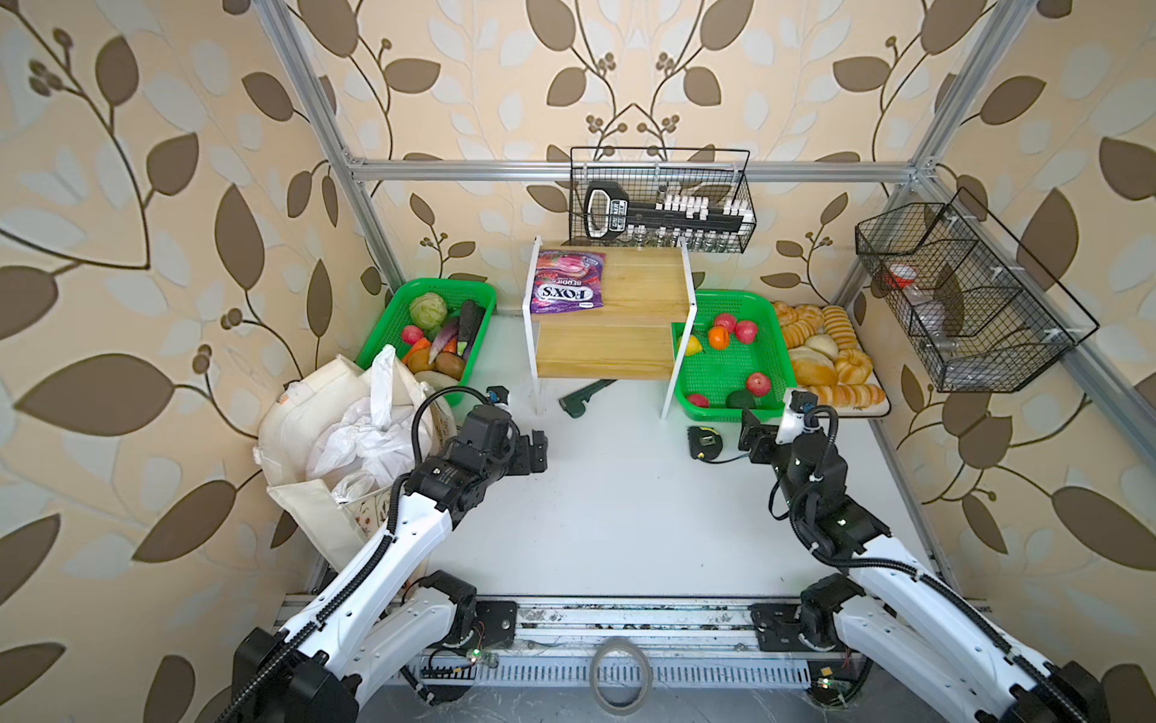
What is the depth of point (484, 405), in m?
0.64
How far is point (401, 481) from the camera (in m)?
0.55
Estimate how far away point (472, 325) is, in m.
1.12
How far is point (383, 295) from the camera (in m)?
1.14
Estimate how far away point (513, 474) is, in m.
0.72
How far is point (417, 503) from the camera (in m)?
0.53
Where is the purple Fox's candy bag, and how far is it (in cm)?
(558, 285), 78.0 cm
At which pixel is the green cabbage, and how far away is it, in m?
(427, 310), 1.125 m
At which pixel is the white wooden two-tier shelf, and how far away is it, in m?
(588, 312), 0.764 m
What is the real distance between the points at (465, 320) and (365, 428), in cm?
42.9
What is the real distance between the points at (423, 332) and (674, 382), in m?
0.65
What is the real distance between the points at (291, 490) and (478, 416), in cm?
28.9
